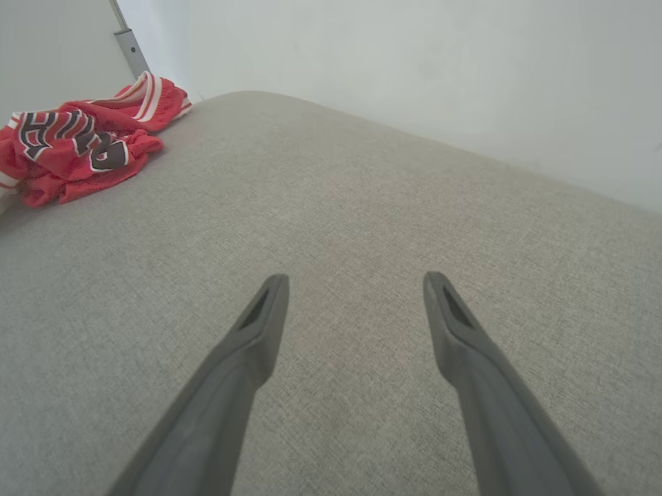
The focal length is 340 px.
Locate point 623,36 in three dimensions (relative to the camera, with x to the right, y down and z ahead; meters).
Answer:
(0.292, -0.215, 0.312)

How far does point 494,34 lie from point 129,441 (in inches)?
20.45

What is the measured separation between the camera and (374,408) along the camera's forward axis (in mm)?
159

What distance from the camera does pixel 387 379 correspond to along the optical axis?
0.167m

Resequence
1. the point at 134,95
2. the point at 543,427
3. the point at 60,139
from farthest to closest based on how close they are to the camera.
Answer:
1. the point at 134,95
2. the point at 60,139
3. the point at 543,427

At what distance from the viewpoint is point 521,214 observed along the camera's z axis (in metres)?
0.249

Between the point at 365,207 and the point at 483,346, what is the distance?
0.673 feet

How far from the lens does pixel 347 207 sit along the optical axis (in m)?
0.276

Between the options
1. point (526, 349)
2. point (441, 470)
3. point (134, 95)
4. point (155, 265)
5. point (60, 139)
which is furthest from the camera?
point (134, 95)

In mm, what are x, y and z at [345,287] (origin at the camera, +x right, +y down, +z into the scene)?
(9, 25, 214)

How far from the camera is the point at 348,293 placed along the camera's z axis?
0.693ft

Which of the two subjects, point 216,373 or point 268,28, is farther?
point 268,28

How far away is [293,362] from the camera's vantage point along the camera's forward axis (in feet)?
0.606

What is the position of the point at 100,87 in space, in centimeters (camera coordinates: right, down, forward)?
(-60.5, -42.3, 96.8)

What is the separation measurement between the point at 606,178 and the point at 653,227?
0.645 ft

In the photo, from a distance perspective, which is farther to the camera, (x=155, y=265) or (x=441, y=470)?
(x=155, y=265)

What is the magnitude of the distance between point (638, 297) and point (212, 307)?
0.266 m

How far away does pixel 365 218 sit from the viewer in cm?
26.1

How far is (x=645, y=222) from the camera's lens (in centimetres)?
23.4

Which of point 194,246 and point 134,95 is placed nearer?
point 194,246

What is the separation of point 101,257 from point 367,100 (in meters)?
0.474

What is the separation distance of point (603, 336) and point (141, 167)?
42.9 cm

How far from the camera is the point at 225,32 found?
2.544 feet
